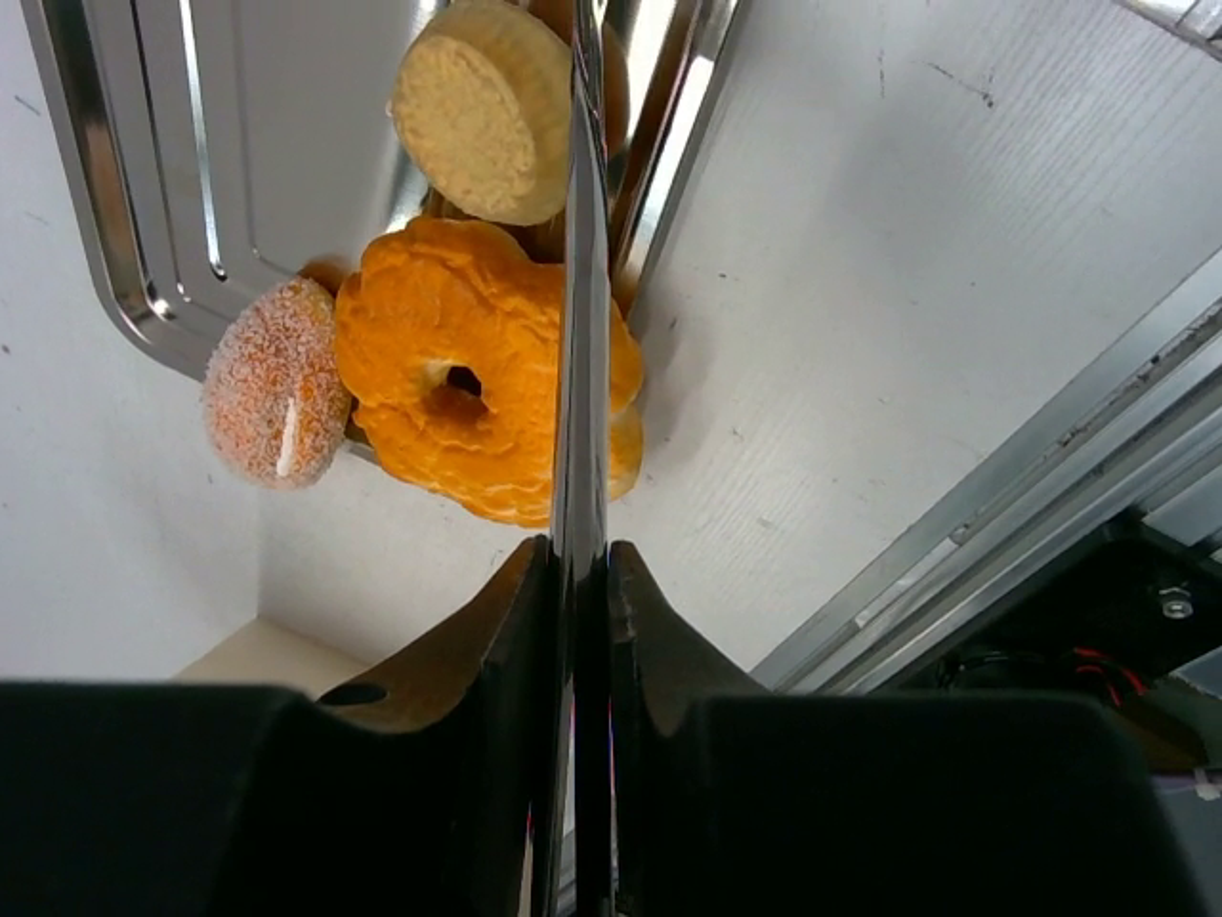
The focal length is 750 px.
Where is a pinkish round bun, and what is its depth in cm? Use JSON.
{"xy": [277, 402], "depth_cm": 32.7}
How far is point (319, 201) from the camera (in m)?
0.31
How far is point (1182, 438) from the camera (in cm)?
25.9
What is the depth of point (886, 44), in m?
0.21
